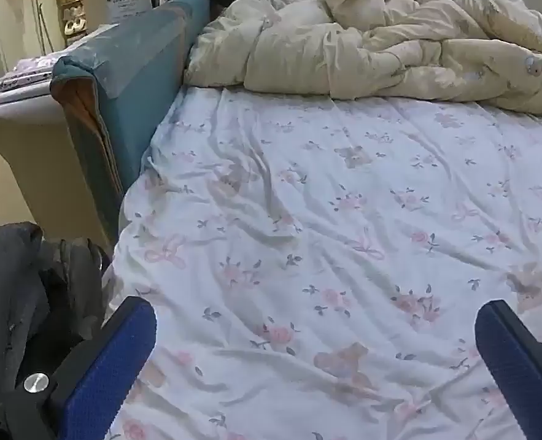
Distance of the point at (x=65, y=139) from camera < 130 cm? Reply YES or NO. Answer: YES
The point at (x=17, y=128) and the point at (x=16, y=43): which one is nearer to the camera? Answer: point at (x=17, y=128)
in the picture how much farther away the point at (x=461, y=273) is than the point at (x=13, y=281)
(in centimetres) Just the number. Answer: 11.4
